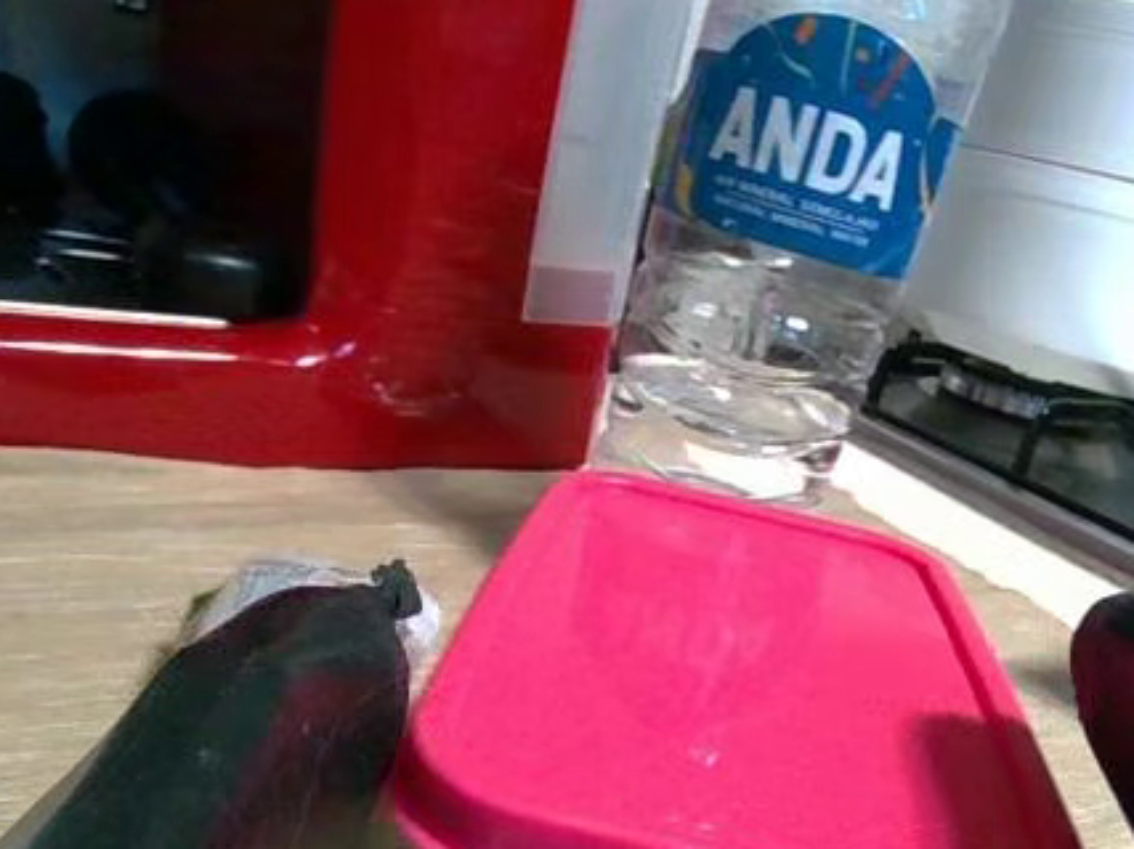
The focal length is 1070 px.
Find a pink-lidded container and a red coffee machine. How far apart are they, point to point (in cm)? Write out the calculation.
Pink-lidded container: pixel (731, 810), depth ≈ 8.4 cm
Red coffee machine: pixel (365, 41), depth ≈ 26.0 cm
Gap across the image ≈ 15.9 cm
Depth gap = 26.0 - 8.4 = 17.6 cm
Straight-line distance = sqrt(gap across the image^2 + depth gap^2) = sqrt(15.9^2 + 17.6^2) = 23.7 cm
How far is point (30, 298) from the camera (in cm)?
26.5
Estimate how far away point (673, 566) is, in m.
0.127
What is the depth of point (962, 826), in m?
0.087
